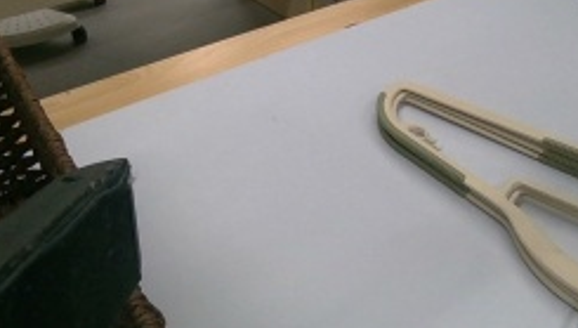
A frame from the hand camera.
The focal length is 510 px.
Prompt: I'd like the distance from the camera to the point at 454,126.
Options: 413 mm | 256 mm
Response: 413 mm

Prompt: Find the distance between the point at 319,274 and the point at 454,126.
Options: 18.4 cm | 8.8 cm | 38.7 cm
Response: 18.4 cm

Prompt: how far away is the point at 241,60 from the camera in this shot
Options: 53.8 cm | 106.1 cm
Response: 53.8 cm

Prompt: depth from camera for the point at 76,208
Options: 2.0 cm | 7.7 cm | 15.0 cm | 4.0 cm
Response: 7.7 cm

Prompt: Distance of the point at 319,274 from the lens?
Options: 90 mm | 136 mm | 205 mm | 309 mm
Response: 309 mm

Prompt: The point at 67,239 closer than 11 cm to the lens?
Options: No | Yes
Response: Yes

